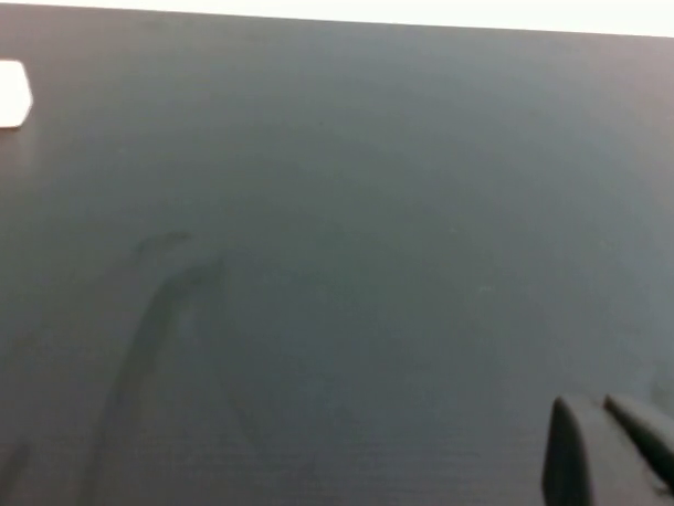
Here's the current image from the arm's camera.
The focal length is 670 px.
Looking at this photo, what's the depth of point [48, 301]? Answer: 26.8 centimeters
Looking at this photo, what's the depth of point [470, 143]? Answer: 38.7 centimeters
Looking at this photo, what's the depth of point [514, 54]? Answer: 48.4 centimeters
Looking at this photo, what's the depth of point [518, 253]? Answer: 31.4 centimeters
Looking at this photo, what's the depth of point [317, 389]? Answer: 24.5 centimeters
Looking at this photo, what's the depth of point [336, 13]? Answer: 52.1 centimeters
